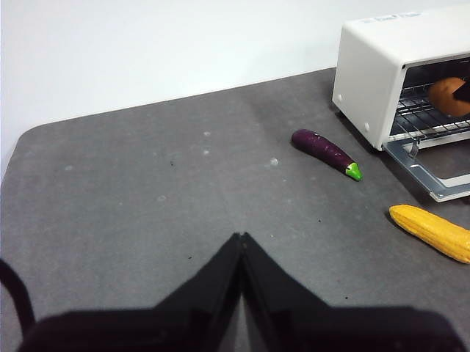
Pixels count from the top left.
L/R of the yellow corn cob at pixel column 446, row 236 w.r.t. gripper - Right
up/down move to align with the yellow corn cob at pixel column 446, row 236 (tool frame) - Down: 17cm
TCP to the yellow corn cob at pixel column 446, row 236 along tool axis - 30cm
